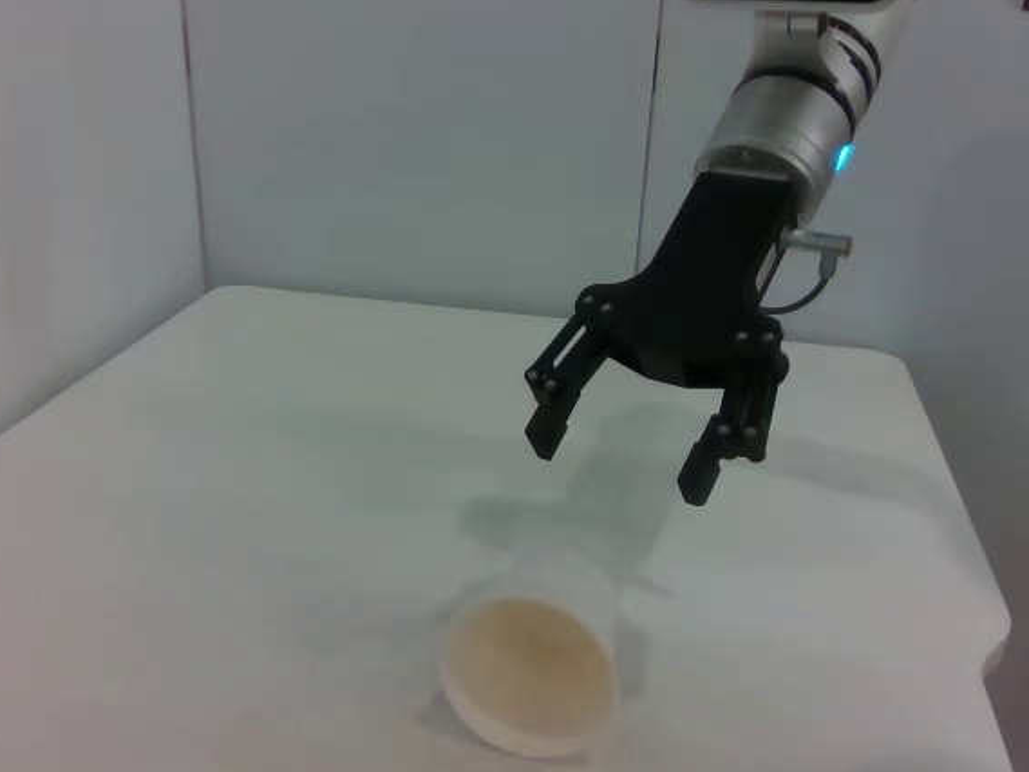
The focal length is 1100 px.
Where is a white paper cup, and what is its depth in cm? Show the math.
Location: (528, 659)
Endpoints: (443, 653), (612, 653)
Size in pixels = 612 − 443 = 169 px
Actual size ≈ 7.7 cm
Distance = focal length × actual size / size in pixels = 1100 × 7.7 / 169 = 50.1 cm
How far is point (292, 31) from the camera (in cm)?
88.2
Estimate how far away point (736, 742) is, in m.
0.466
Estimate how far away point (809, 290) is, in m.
0.897
